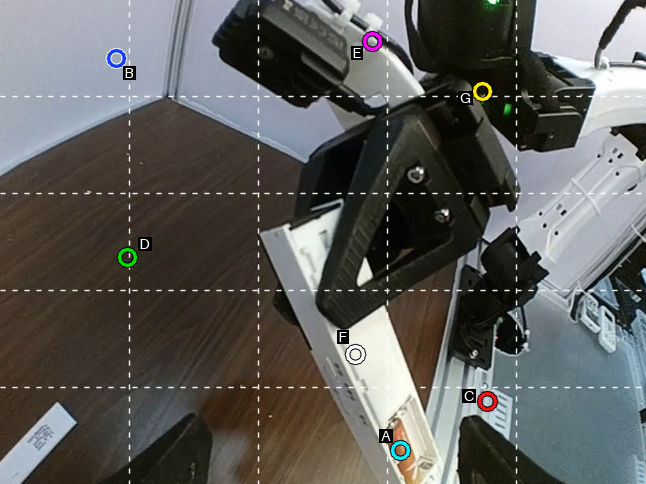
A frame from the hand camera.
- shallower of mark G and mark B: mark G
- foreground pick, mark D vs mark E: mark E
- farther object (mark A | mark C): mark C
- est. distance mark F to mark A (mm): 55
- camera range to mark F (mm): 125
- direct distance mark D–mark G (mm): 407
